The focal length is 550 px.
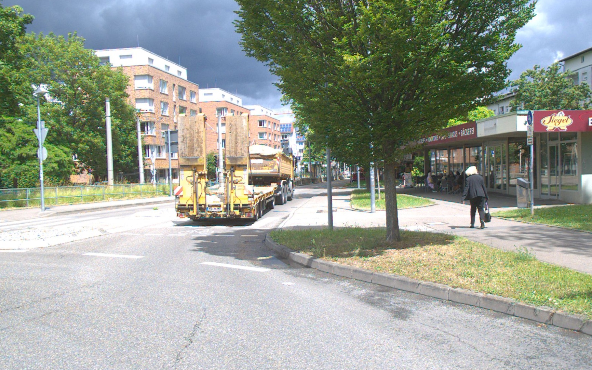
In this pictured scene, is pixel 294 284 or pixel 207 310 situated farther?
pixel 294 284

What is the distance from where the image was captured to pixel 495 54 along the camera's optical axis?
9.73 m

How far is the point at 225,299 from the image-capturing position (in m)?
7.52

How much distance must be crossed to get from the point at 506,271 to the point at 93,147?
49.9m

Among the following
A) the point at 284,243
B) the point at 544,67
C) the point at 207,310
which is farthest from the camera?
the point at 544,67

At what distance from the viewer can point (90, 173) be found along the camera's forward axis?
63.2m

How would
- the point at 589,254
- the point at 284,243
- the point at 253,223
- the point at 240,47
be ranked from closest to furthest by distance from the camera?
1. the point at 589,254
2. the point at 240,47
3. the point at 284,243
4. the point at 253,223

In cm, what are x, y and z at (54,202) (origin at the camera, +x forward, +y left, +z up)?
(2895, 1248, -86)

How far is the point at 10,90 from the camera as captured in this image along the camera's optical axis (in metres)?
25.8

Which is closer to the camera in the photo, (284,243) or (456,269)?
(456,269)

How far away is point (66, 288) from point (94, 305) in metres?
1.56

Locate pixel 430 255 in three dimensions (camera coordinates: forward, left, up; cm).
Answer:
(934, -228, -115)

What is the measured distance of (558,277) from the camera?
7.25 metres

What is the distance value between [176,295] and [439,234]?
6912 millimetres

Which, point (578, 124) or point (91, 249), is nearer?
point (91, 249)

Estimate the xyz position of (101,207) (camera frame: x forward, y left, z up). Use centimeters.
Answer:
(2796, 972, -104)

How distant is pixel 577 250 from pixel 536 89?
57529mm

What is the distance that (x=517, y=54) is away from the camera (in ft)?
30.3

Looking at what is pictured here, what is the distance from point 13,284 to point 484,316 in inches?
280

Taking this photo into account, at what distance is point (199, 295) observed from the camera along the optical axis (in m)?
7.81

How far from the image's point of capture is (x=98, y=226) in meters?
18.5

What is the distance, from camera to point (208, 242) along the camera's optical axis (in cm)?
1404

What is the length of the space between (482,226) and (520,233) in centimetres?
174
